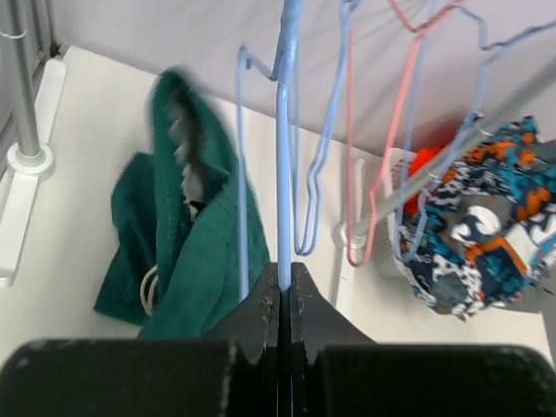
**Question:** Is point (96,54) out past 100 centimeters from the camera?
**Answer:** Nope

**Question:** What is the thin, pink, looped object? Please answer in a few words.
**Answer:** A clothes hanger

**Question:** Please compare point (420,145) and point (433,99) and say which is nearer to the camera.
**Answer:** Point (433,99)

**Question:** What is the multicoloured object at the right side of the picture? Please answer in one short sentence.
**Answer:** It is a piece of patterned fabric.

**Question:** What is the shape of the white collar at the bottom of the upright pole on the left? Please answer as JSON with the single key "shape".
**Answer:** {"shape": "round"}

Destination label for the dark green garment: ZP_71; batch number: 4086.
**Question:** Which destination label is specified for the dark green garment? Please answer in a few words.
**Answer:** ZP_71

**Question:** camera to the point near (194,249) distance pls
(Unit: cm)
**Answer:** 30.7 centimeters

